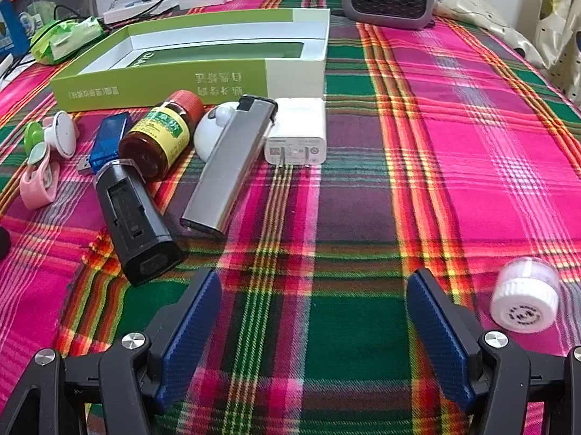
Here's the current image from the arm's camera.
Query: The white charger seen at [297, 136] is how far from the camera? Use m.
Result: around 0.164 metres
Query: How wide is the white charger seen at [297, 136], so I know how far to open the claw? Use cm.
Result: around 2.9 centimetres
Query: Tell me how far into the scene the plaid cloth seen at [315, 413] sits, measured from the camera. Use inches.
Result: around 3.5 inches
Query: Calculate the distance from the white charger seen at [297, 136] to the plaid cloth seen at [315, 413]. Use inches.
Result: around 4.9 inches
